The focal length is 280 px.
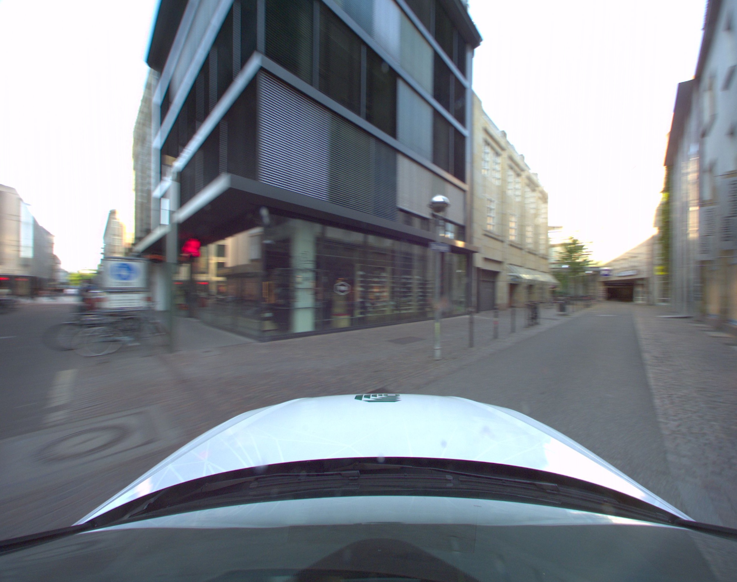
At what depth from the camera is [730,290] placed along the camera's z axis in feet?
34.4

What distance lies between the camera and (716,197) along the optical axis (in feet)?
27.9

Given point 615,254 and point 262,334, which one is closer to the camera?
point 262,334

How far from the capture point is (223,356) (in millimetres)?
6100

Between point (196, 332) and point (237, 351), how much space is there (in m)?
3.97

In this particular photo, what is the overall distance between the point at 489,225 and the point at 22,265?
71165mm

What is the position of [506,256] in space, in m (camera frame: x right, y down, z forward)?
(10.67, -2.63, 22.12)

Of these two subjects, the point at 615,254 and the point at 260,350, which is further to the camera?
the point at 615,254

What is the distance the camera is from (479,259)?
18.4 m

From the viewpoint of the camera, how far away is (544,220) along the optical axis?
32248 millimetres

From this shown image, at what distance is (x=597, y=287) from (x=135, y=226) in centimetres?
6721

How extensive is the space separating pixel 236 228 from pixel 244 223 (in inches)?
44.4

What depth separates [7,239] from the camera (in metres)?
43.5

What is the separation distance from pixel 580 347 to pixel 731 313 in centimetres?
860

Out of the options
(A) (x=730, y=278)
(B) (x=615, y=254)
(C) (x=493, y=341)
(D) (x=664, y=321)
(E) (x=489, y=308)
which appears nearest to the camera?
(C) (x=493, y=341)

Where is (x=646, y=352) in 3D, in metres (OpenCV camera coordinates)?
(6.52, 1.50, 6.59)

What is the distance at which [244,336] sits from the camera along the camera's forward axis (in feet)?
27.3

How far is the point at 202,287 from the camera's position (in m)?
12.1

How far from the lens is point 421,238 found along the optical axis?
1274 cm

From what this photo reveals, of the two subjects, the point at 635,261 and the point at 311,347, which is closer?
the point at 311,347

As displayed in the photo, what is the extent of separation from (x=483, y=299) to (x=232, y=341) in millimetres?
17957

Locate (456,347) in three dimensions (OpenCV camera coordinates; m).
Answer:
(2.22, 1.55, 7.40)

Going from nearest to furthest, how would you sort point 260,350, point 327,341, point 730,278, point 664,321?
point 260,350 → point 327,341 → point 730,278 → point 664,321
